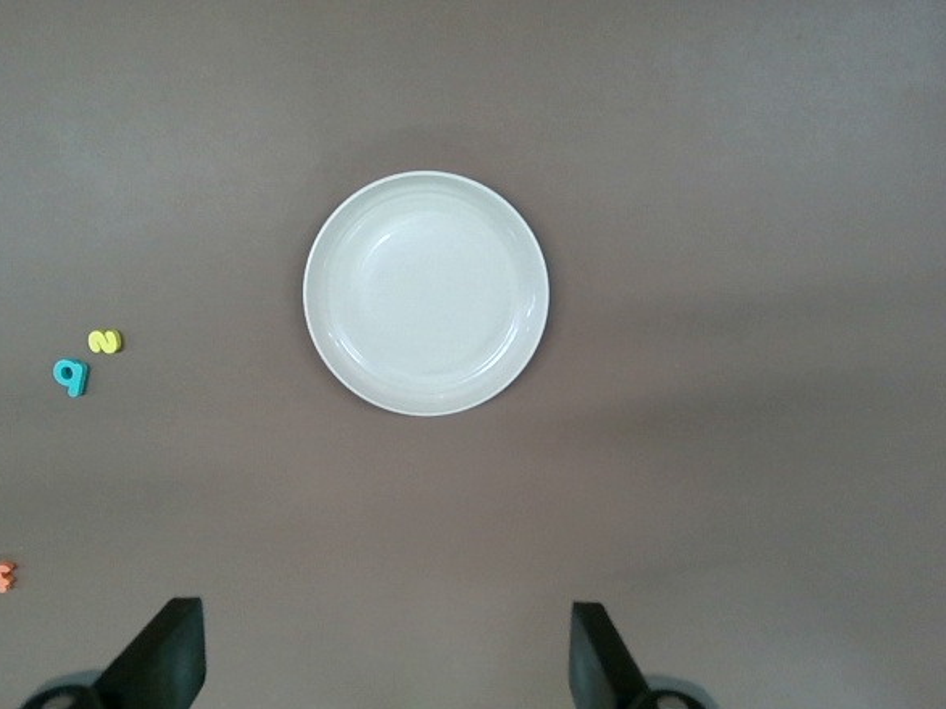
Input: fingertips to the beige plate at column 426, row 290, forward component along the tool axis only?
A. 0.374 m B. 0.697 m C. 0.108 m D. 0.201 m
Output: A.
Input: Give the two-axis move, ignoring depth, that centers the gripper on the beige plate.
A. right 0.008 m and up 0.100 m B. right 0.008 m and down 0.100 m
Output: A.
